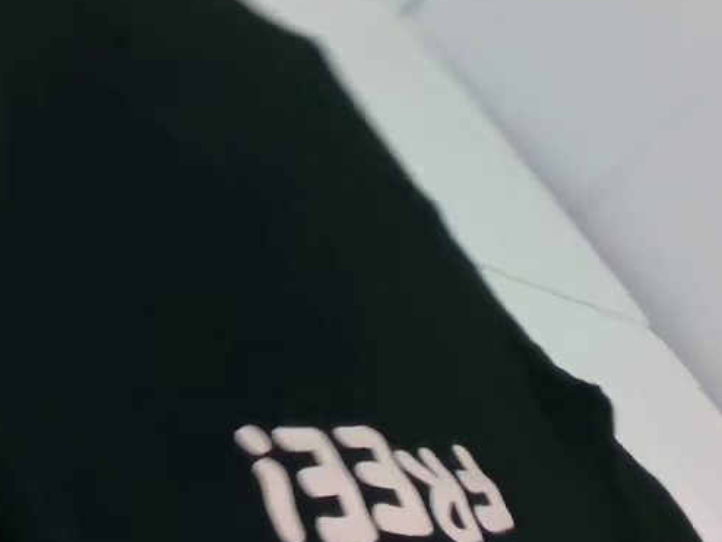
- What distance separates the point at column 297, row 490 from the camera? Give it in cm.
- 32.0 cm
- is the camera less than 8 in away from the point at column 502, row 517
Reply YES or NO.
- NO
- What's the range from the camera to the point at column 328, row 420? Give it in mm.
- 368 mm
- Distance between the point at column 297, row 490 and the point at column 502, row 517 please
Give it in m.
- 0.132 m
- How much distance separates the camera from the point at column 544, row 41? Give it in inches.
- 40.9 in
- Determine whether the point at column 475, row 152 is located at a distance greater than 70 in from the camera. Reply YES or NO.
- NO
